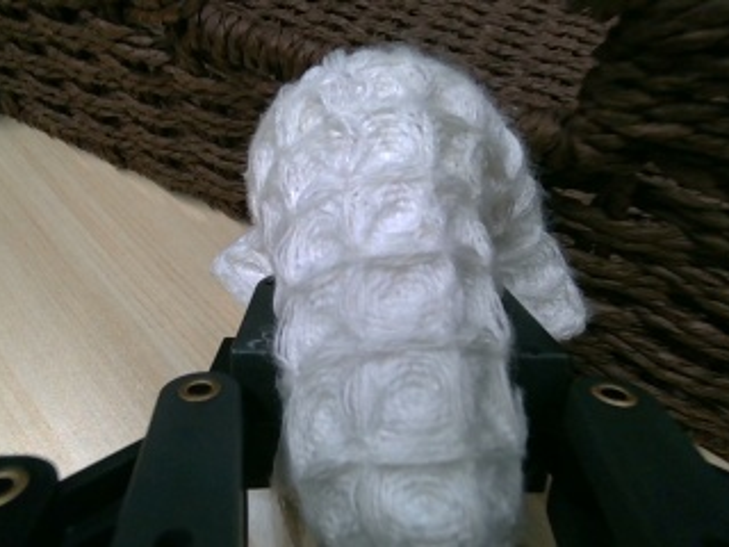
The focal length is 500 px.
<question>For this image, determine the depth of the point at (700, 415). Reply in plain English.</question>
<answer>Somewhere near 4.7 inches.</answer>
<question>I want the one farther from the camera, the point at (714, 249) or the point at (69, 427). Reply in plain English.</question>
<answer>I think the point at (69, 427).</answer>
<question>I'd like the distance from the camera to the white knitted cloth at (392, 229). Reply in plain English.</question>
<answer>2.7 inches, roughly.</answer>
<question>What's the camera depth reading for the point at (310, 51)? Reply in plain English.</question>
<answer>It's 3.2 inches away.</answer>
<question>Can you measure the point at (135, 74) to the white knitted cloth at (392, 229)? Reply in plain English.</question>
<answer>approx 4.1 inches</answer>
